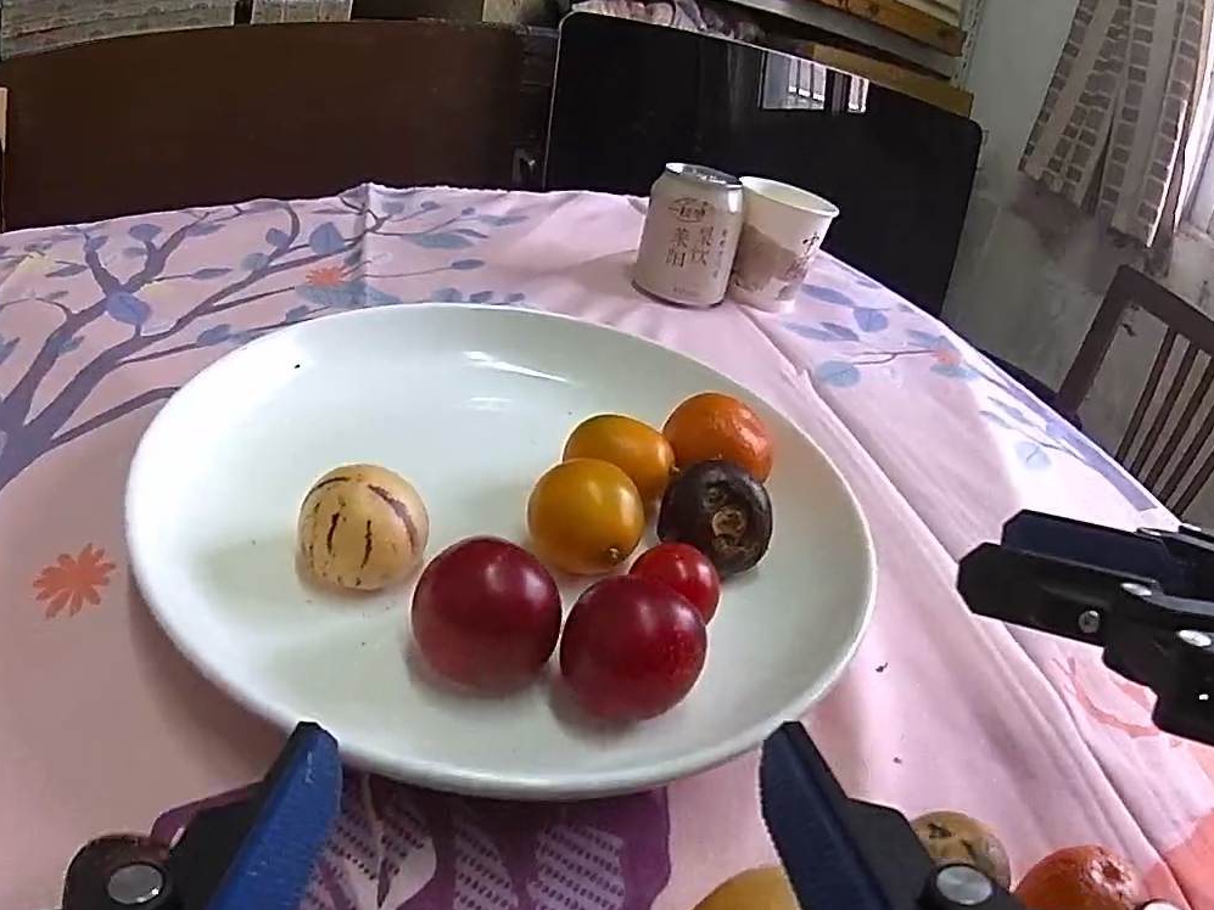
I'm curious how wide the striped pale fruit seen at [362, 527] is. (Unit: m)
I'd say 0.04 m.
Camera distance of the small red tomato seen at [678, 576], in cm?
Its depth is about 22 cm.
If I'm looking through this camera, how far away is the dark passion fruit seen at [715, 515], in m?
I'd estimate 0.25 m.
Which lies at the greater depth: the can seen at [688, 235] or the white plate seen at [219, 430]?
It would be the can.
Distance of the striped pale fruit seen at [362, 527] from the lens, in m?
Roughly 0.21 m from the viewpoint.
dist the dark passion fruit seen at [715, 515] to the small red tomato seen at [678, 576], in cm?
I'd say 4 cm.
